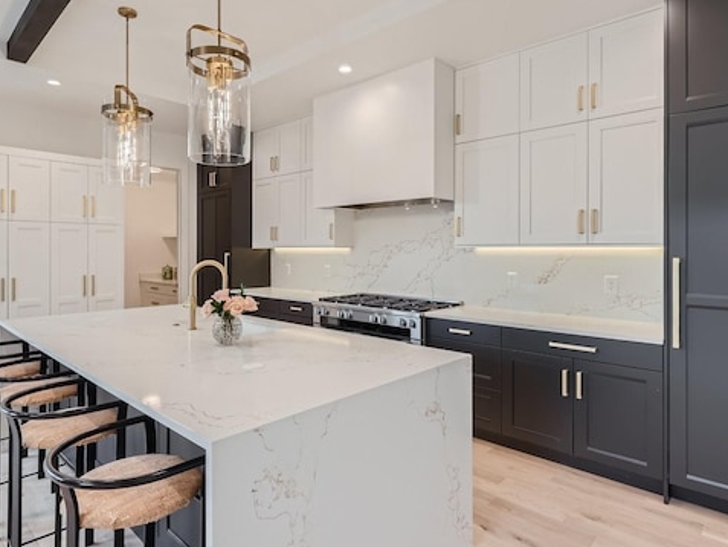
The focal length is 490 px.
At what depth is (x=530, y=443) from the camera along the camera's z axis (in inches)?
123

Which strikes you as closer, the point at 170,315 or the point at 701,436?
the point at 701,436

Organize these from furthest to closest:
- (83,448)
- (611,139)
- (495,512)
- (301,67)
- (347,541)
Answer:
1. (301,67)
2. (611,139)
3. (495,512)
4. (83,448)
5. (347,541)

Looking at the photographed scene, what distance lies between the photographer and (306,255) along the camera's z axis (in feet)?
17.2

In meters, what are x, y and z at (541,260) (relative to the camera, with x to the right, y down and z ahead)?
(1.24, -0.09, 3.55)

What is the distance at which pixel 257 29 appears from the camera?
3.23 meters

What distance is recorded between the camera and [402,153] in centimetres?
366

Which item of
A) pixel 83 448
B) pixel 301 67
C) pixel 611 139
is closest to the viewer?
pixel 83 448

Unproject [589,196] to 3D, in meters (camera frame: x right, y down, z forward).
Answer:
(1.36, -0.47, 3.06)

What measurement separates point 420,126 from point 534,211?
3.28ft

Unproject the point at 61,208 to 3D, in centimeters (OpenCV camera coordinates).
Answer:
(-281, -60, 434)

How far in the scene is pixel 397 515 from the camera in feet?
5.72

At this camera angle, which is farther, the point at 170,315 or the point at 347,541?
the point at 170,315

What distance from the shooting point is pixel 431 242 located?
411 centimetres

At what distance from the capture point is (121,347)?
7.27 ft

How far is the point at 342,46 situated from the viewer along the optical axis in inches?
127

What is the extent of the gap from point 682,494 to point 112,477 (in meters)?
2.71

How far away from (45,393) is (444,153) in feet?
9.42

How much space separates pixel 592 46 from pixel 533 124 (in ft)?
1.75

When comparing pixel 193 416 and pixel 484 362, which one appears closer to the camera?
pixel 193 416

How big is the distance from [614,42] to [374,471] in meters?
2.76

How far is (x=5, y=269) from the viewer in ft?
13.1

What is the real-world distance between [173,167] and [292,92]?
2.17m
